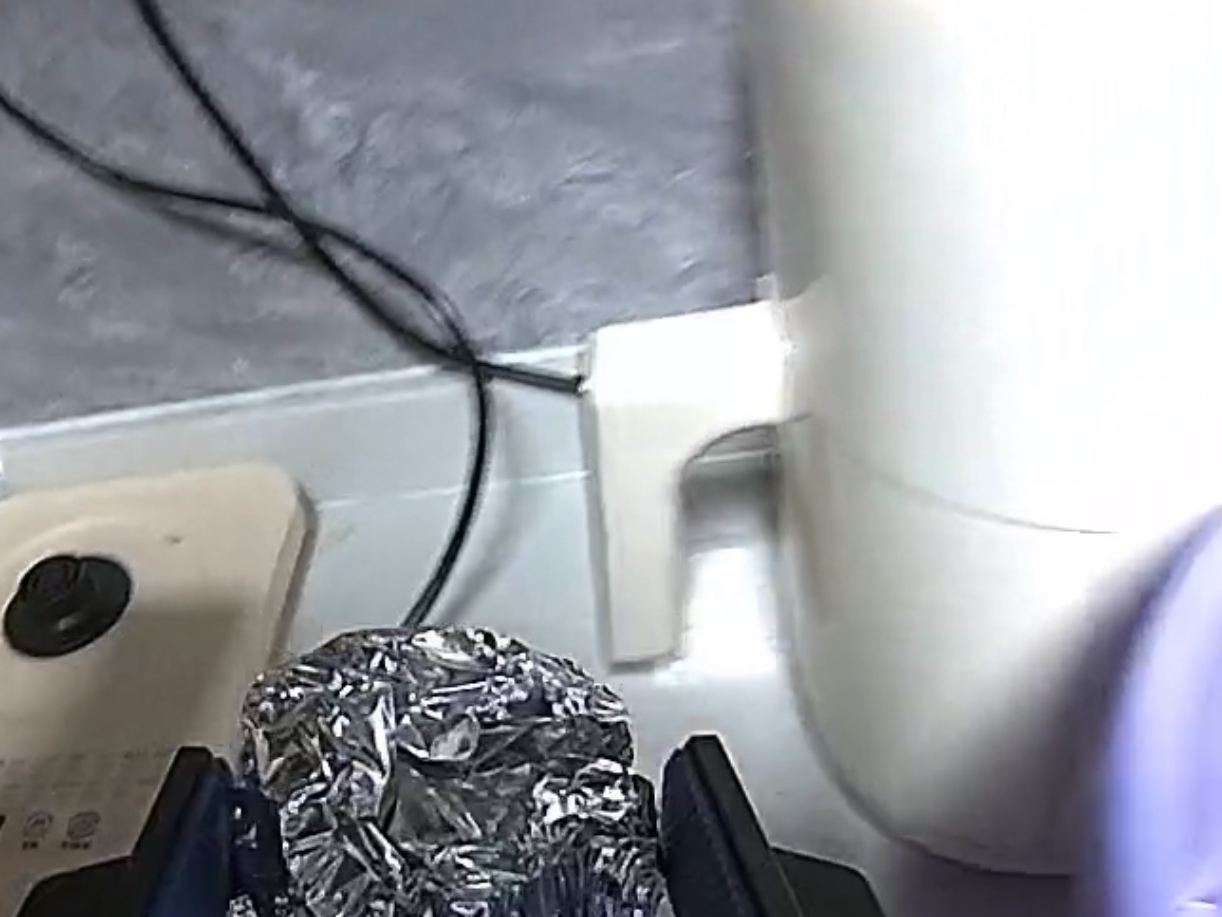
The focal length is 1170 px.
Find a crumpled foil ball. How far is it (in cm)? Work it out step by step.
Pixel: (454, 847)
Edge pixels: (277, 855), (655, 855)
Span in pixels = 655 - 277 = 378 px
Real span ~ 3.6 cm
Depth = focal length * real span / span in pixels = 1170 * 3.6 / 378 = 11.1 cm
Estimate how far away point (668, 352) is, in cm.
30.4
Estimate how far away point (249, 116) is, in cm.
42.0
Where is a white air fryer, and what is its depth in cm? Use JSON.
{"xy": [1147, 344], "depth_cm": 18.1}
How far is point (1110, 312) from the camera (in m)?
0.181
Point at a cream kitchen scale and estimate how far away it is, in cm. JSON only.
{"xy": [65, 686], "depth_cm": 40.9}
